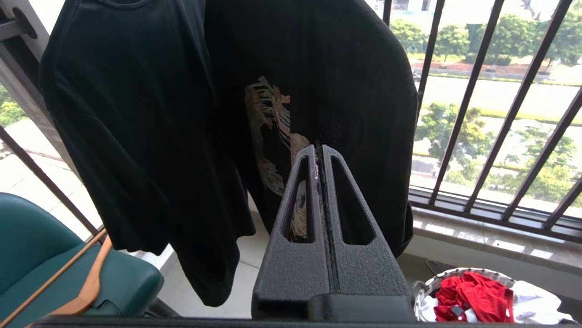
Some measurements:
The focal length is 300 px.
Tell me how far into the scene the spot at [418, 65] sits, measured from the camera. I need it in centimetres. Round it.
93 centimetres
